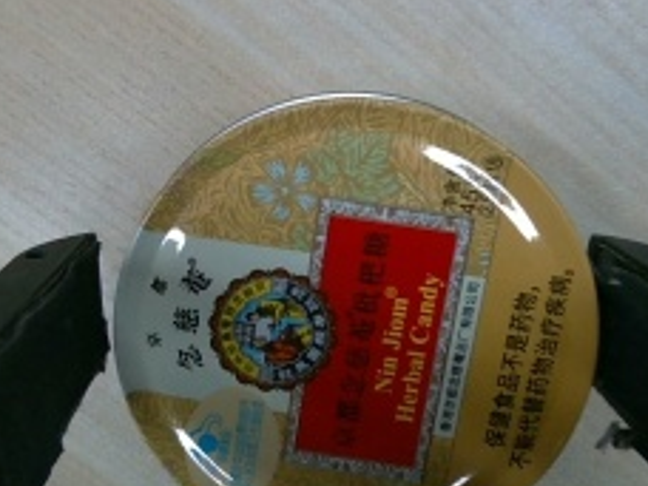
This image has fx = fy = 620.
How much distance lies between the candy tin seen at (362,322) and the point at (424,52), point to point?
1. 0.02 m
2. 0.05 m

2.

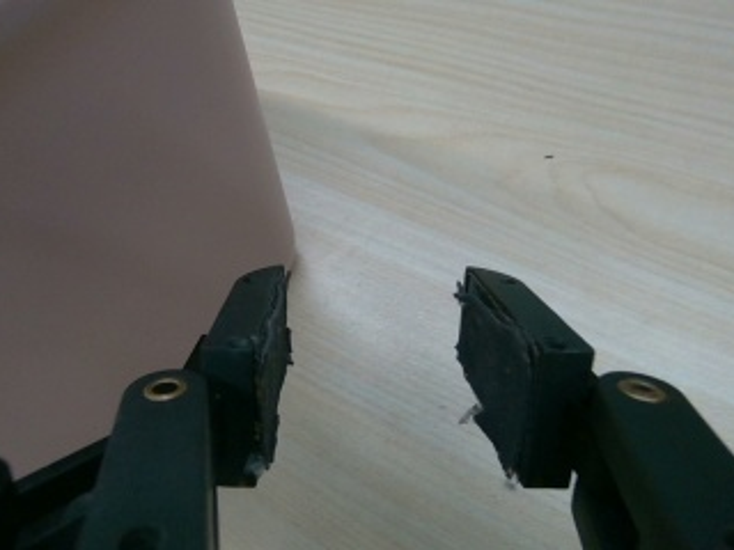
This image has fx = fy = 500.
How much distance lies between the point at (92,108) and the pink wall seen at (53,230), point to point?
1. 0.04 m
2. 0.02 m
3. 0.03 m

2.

